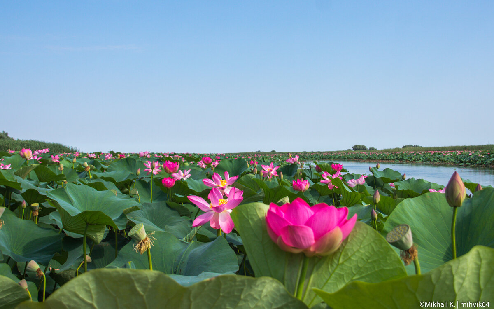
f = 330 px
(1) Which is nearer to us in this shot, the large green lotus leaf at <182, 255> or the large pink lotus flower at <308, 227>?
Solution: the large pink lotus flower
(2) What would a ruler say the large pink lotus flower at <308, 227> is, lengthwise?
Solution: 16.8 cm
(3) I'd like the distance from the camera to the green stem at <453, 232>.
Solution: 90.9 cm
